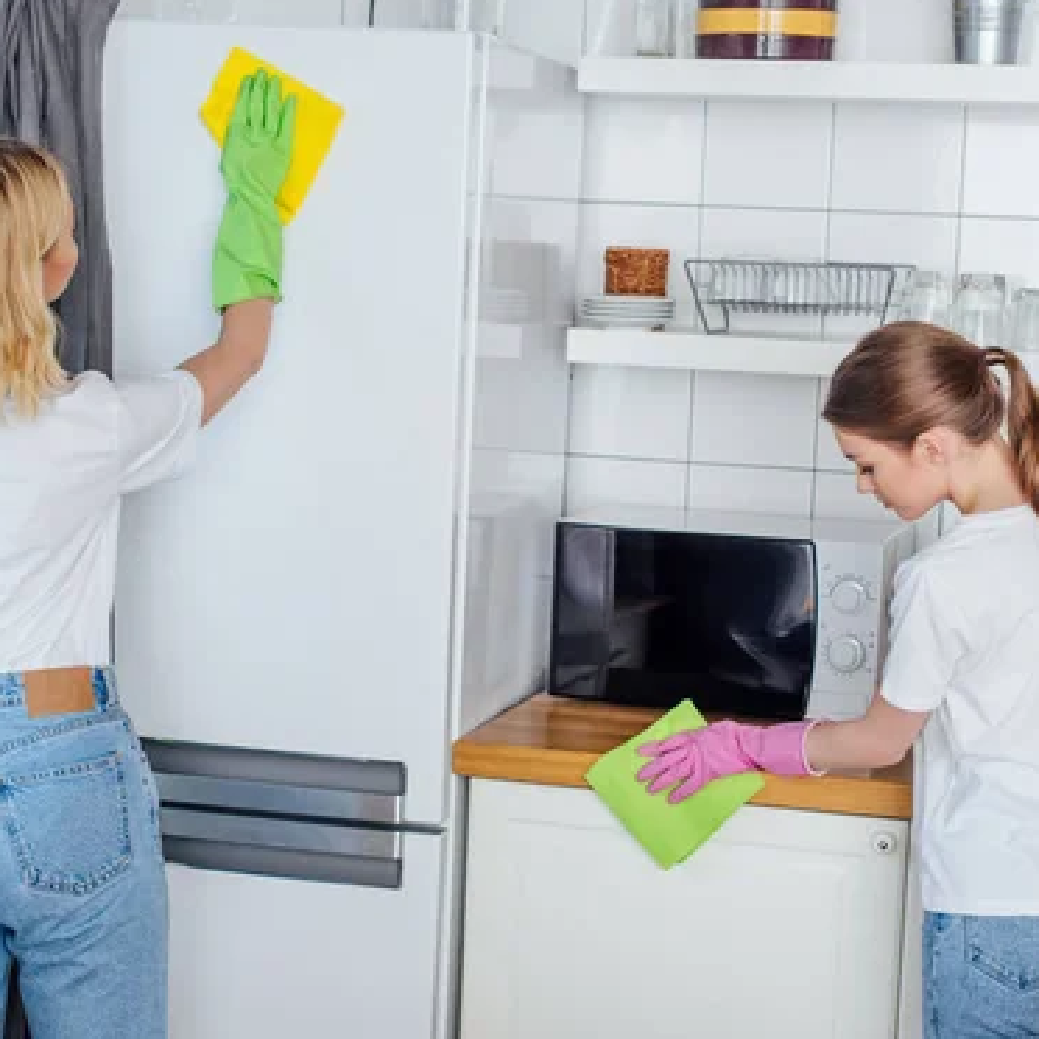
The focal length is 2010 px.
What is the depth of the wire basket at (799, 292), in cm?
285.4
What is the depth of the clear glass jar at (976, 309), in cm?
275.8
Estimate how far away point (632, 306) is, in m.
2.866
